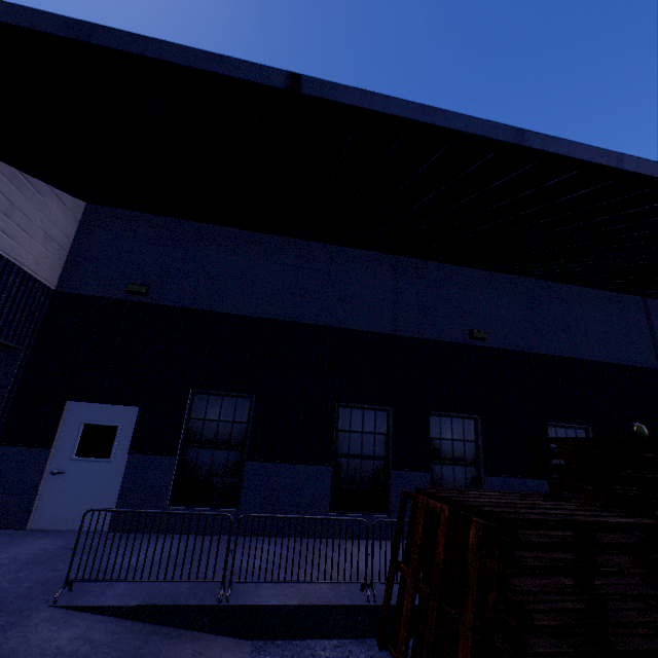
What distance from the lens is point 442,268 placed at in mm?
10117

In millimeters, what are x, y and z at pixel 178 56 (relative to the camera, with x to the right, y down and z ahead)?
(-1272, -2304, 2777)

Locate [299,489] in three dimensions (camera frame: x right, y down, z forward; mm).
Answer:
(-673, 3695, 7555)

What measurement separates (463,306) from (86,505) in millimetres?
10452

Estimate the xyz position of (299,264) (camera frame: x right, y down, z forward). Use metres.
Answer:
(-0.82, -1.81, 9.25)

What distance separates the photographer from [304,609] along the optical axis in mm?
4406

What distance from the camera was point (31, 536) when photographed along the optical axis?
615 centimetres

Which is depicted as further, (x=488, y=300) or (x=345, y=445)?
(x=488, y=300)

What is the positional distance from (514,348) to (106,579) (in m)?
10.4

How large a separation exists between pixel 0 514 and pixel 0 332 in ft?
11.7

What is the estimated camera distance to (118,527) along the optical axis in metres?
6.73

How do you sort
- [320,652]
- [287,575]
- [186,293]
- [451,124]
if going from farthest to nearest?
[186,293], [287,575], [320,652], [451,124]

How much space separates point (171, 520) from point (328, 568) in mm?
3527

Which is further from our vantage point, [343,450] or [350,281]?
[350,281]

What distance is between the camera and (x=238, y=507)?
7273 millimetres

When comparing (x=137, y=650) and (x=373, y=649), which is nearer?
(x=137, y=650)

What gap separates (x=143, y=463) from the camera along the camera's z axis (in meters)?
7.14

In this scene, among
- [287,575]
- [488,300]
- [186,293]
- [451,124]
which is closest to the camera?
[451,124]

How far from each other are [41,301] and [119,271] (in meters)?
1.71

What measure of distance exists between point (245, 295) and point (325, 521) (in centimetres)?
580

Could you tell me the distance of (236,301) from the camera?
8.60 metres

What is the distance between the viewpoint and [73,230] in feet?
27.1

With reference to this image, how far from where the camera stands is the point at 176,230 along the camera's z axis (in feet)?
29.1
